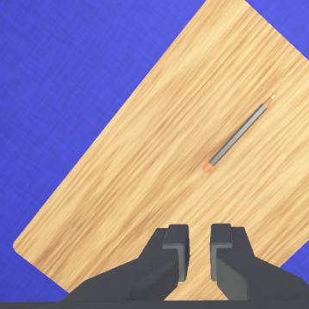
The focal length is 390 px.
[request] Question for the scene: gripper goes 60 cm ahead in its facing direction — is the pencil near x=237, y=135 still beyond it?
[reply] no
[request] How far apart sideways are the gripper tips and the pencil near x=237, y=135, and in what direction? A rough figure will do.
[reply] 1 in to the right
